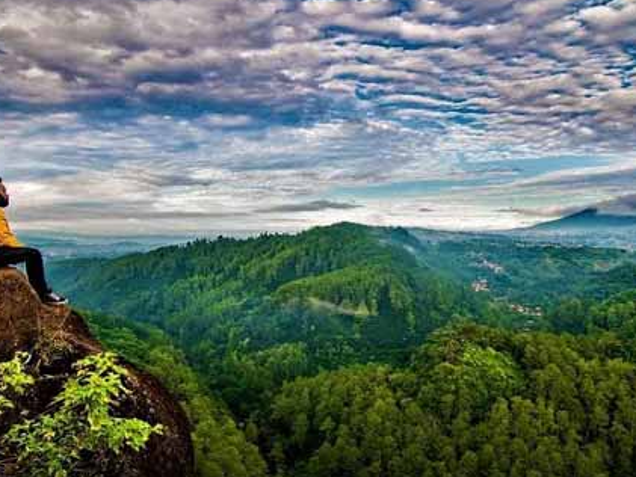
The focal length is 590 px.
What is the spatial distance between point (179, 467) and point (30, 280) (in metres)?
3.74

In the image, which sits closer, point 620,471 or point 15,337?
point 15,337

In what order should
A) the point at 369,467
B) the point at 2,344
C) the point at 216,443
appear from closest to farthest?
1. the point at 2,344
2. the point at 216,443
3. the point at 369,467

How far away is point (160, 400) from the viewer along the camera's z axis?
8.57 metres

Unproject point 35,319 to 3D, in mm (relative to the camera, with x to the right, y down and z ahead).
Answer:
(-4162, 1191, 8478)

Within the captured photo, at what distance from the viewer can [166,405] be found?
28.4 feet

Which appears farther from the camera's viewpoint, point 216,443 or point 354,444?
point 354,444

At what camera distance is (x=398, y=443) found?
8096cm

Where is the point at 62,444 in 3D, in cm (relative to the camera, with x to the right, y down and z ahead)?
(-293, 236, 665)

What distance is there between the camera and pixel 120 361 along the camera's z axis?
7.94m

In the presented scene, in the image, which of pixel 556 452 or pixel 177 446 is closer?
pixel 177 446

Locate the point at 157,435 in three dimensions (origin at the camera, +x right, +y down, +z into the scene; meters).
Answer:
(-2.23, 2.73, 8.15)

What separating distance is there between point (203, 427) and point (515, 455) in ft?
127

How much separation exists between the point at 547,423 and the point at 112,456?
85.7 meters

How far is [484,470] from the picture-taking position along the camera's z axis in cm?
7473

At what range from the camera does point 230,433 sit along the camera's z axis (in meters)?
72.9

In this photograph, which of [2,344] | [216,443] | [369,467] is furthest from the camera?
[369,467]

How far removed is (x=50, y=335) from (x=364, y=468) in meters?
74.3

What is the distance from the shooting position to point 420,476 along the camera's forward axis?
7418 cm

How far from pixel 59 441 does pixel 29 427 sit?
434mm

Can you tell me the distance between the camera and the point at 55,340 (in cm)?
808

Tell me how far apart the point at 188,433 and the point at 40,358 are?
8.13 ft

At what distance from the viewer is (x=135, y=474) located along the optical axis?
7631 millimetres
